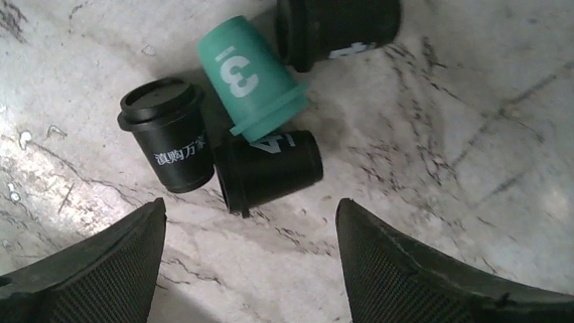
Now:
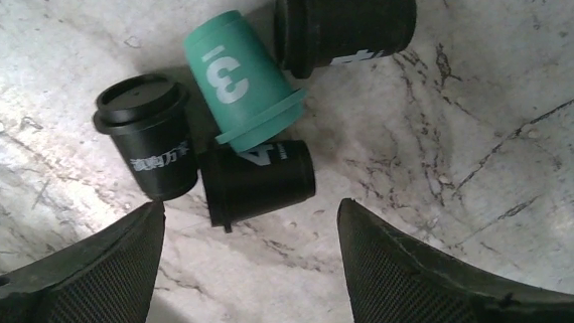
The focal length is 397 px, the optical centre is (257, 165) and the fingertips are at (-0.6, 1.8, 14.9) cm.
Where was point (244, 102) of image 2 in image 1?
[254, 95]
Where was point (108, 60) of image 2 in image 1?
[126, 69]
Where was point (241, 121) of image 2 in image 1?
[252, 112]
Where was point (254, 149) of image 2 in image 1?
[265, 139]
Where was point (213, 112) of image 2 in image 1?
[227, 106]
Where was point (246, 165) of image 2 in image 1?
[258, 155]
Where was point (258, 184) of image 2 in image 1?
[269, 174]
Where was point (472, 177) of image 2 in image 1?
[464, 156]
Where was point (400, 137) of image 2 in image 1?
[395, 123]
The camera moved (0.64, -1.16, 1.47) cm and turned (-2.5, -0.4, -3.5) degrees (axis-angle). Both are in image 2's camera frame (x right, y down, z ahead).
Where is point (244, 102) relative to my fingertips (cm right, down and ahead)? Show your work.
Match in image 1: (254, 95)
Lens distortion: small
With the camera's turn undone = (254, 95) rotated by (2.5, 0.4, 3.5) degrees = (262, 77)
Parallax in y = 77 - 102 = -25 px
Pixels from centre = 77 - 165 = -88 px
Depth = (focal length · move down - pixels from centre · move ahead) / parallax = (397 · (-1.16) - (-88) · 1.47) / (-25) = (-460.52 - (-129.36)) / (-25) = -331.16 / (-25) = 13.2 cm
Right of the camera = (x - centre x) · depth / focal length = (244 - 257) · 13.2 / 397 = -0.4 cm
Down from the camera = (y - centre y) · depth / focal length = (102 - 165) · 13.2 / 397 = -2.1 cm
Offset = (right, down, depth) - fingertips = (-0.4, -2.1, 13.2) - (-0.6, 1.8, 14.9) = (0.2, -3.9, -1.7) cm
Between the fingers? no
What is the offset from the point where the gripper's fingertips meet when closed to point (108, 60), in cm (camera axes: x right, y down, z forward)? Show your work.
Match in image 1: (126, 69)
Lens distortion: small
With the camera's turn undone = (126, 69) rotated by (2.5, 0.4, 3.5) degrees = (134, 43)
Parallax in x = 134 - 108 = 26 px
Pixels from centre = 134 - 257 = -123 px
Depth = (focal length · move right - pixels from centre · move ahead) / parallax = (397 · 0.64 - (-123) · 1.47) / 26 = (254.08 - (-180.81)) / 26 = 434.89 / 26 = 16.7 cm
Right of the camera = (x - centre x) · depth / focal length = (108 - 257) · 16.7 / 397 = -6.3 cm
Down from the camera = (y - centre y) · depth / focal length = (60 - 165) · 16.7 / 397 = -4.4 cm
Offset = (right, down, depth) - fingertips = (-6.3, -4.4, 16.7) - (-0.6, 1.8, 14.9) = (-5.7, -6.2, 1.8) cm
Between the fingers? no
